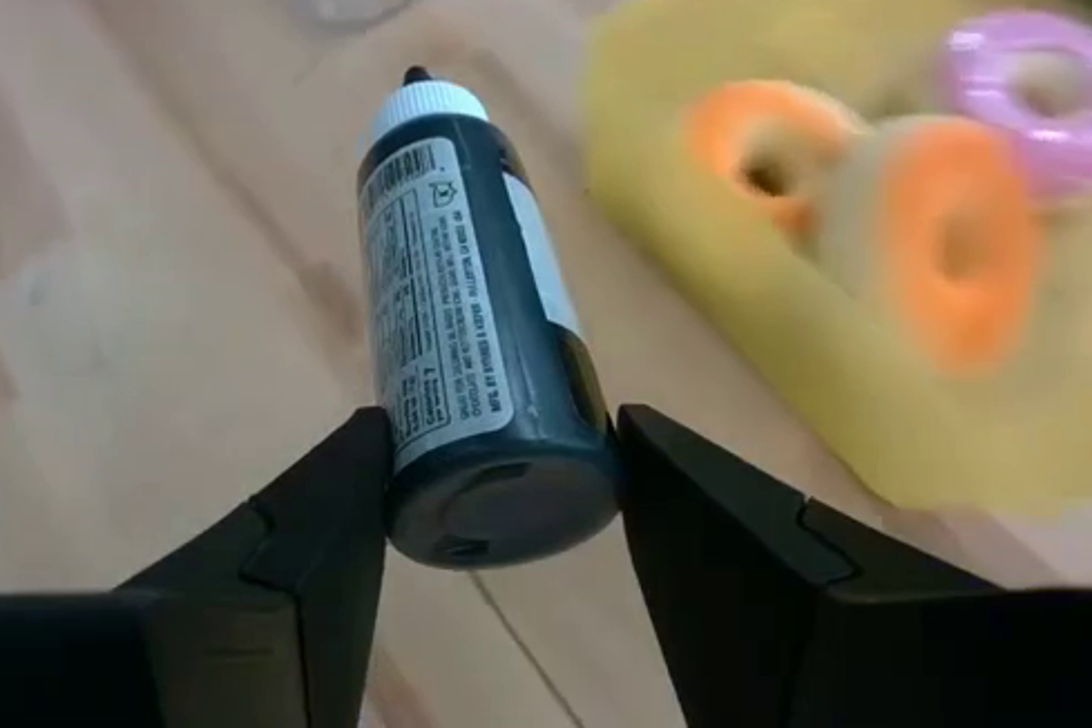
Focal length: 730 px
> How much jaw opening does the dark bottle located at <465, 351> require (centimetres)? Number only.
3.3
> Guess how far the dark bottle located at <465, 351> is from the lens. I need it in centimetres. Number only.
10.4
